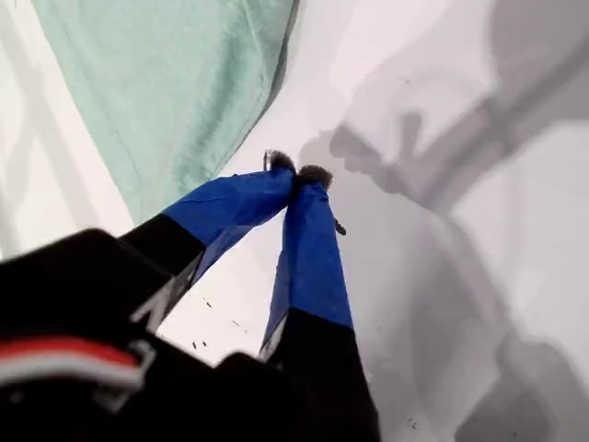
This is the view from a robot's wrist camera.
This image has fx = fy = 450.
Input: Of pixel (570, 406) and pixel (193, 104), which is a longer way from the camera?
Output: pixel (193, 104)
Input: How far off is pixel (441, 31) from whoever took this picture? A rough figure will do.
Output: 160 mm
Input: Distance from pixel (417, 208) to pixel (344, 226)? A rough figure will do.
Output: 35 mm
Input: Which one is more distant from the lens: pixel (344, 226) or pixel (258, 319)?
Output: pixel (258, 319)
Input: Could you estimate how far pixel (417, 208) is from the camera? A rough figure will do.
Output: 178 mm
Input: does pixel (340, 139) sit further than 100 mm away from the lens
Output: yes
